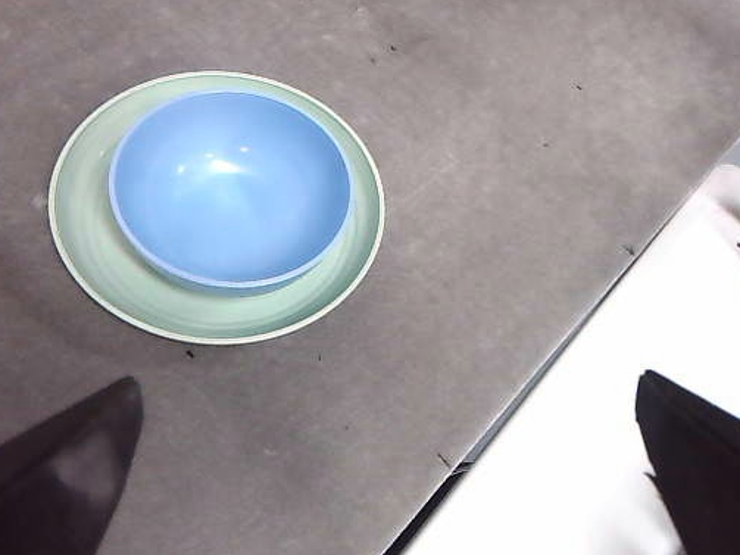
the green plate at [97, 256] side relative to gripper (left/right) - left
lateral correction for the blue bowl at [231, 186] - left
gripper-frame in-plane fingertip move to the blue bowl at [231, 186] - left: 4in; down: 2in
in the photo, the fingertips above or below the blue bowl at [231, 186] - below
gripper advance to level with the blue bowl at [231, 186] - 13in
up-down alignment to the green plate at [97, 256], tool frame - down: 3in
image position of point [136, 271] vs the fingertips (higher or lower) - higher
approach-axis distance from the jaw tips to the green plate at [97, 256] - 10in
